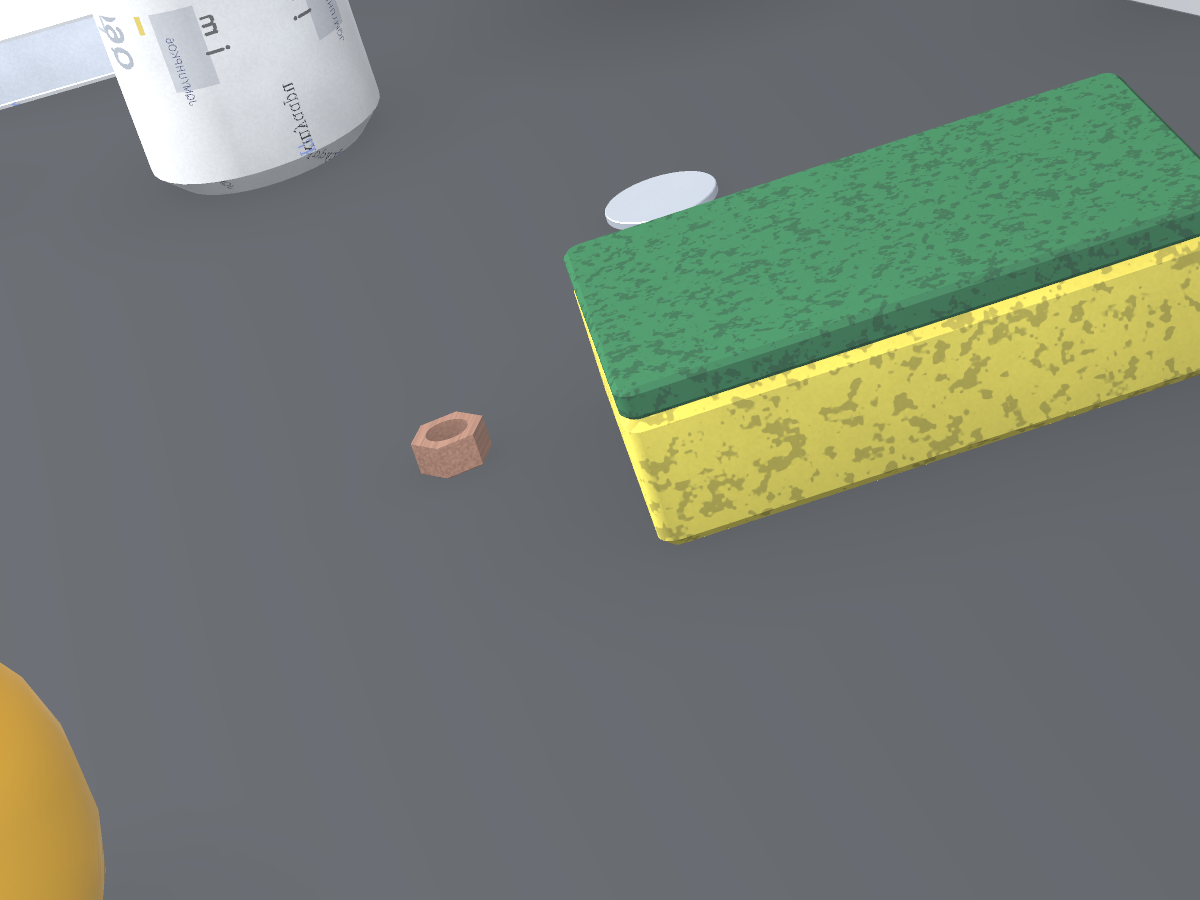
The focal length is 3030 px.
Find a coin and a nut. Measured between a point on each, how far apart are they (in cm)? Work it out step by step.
Coin: pixel (660, 198), depth ≈ 66.6 cm
Nut: pixel (451, 445), depth ≈ 57.3 cm
Gap across the image ≈ 6.8 cm
Depth gap = 66.6 − 57.3 = 9.3 cm
Distance = √(gap across the image² + depth gap²) = √(6.8² + 9.3²) = 11.5 cm
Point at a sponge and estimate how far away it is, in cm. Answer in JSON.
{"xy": [897, 305], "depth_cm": 51.2}
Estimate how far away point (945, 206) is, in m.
0.541
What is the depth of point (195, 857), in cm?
48.0
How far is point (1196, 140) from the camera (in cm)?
61.6
